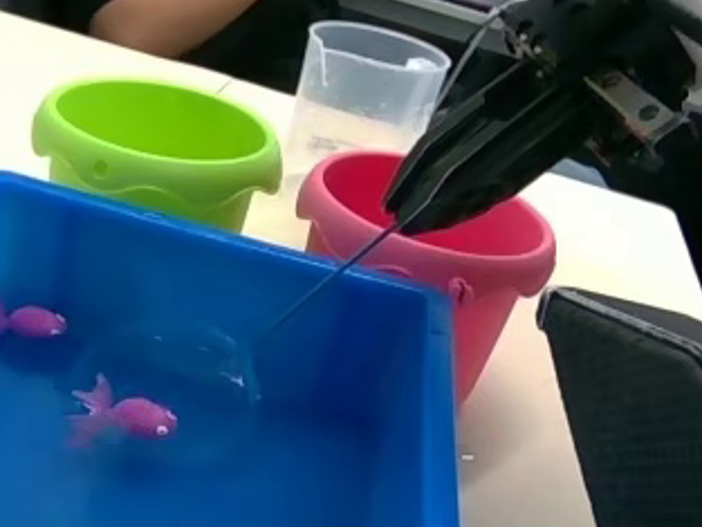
Tell me how far into the scene pixel column 487, row 299 sits, measured from the camera.
1) 36.3cm
2) 23.6cm
3) 15.4cm
4) 10.0cm
-> 1)
Am I right that pixel column 102, row 45 is closer to the camera than pixel column 86, row 386, or not?
1) No
2) Yes
-> 1)
Give me the range from the camera to pixel column 391, row 377.
1) 62.1cm
2) 34.6cm
3) 10.7cm
4) 19.3cm
-> 2)
20cm — is pixel column 514, row 142 closer than that to the camera?
1) Yes
2) No
-> 2)
Find the depth of pixel column 586, row 137.
1) 18.5cm
2) 30.6cm
-> 2)
Camera distance of pixel column 133, row 507?
1) 29.7cm
2) 15.8cm
-> 1)
